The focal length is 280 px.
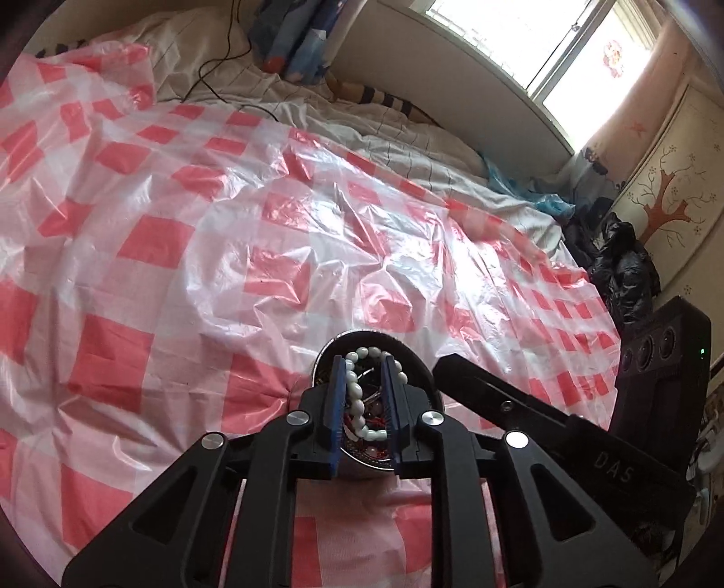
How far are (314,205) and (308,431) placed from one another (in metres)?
0.30

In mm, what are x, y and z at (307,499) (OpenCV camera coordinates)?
(-31, 123, 133)

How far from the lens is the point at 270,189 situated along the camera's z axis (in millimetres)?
312

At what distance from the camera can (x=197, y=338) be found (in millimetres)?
158

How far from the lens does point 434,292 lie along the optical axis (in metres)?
0.32

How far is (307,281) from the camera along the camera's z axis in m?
0.25

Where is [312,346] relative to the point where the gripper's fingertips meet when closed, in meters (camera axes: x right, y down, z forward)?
(-0.036, 0.005, 0.081)

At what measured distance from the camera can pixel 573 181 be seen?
3.055 ft

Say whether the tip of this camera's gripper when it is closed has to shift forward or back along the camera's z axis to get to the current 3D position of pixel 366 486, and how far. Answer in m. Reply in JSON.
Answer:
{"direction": "forward", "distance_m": 0.025}

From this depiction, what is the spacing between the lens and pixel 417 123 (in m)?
0.81

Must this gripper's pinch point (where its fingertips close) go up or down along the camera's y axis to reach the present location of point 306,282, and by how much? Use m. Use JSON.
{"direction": "up", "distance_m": 0.046}

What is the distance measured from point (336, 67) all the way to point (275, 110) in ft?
1.40

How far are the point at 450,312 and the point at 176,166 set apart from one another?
362 mm

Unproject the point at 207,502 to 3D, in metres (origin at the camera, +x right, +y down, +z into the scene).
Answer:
(-0.034, 0.047, 0.043)

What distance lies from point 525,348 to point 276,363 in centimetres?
35.2

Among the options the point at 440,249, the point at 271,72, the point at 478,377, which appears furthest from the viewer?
the point at 271,72

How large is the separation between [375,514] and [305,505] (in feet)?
0.15

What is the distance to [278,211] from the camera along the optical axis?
0.29m

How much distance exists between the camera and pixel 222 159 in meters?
0.29

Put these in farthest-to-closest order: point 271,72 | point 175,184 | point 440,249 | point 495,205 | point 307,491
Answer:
1. point 495,205
2. point 271,72
3. point 440,249
4. point 175,184
5. point 307,491

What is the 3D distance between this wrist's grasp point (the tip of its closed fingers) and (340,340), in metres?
0.05

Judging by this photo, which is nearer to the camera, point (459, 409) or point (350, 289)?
point (459, 409)

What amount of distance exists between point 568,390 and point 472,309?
21.5 cm

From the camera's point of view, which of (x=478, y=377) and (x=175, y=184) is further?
(x=175, y=184)

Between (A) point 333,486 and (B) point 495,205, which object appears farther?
(B) point 495,205

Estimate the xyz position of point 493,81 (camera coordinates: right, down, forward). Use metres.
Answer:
(0.498, -0.797, 0.720)

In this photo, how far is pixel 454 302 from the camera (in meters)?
0.34
